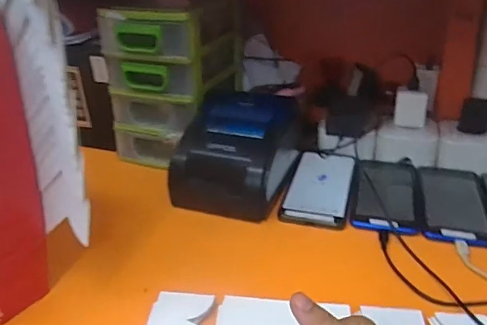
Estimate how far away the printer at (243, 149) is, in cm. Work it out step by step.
Endpoints: (170, 158), (298, 158)
Real size ~ 16.6 cm
Size in pixels = 298 - 170 = 128 px
Focal length ~ 470 px
Distance from the camera = focal length * real size / size in pixels = 470 * 16.6 / 128 = 61.0 cm
